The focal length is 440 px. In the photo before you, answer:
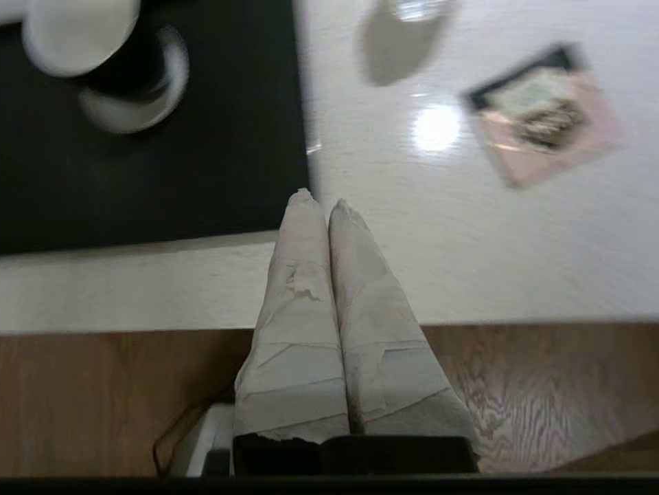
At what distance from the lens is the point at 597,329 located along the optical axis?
1.063 m

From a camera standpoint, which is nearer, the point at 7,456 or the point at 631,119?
the point at 631,119

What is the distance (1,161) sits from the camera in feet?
1.366

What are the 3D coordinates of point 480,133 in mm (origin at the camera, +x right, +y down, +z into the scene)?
(121, -93, 371)

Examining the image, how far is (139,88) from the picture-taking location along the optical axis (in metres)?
0.360

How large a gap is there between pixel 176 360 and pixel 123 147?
0.892 meters

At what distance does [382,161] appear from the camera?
37.8cm

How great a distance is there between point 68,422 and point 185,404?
37.0 centimetres

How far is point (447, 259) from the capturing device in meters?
0.363

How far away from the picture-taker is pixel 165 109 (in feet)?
1.287

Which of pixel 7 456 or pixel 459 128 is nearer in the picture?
pixel 459 128

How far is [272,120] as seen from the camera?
38.8 centimetres

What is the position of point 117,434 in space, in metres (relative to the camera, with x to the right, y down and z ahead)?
(-0.599, 0.528, 1.189)

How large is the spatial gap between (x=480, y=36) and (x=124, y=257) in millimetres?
366

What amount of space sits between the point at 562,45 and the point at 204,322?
37.3 cm

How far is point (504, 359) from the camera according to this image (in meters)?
1.080

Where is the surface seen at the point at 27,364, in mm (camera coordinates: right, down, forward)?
(-892, 346, 1220)

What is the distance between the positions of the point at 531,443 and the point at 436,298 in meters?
0.904

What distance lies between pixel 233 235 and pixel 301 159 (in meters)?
0.088

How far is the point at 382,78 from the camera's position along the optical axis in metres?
0.386
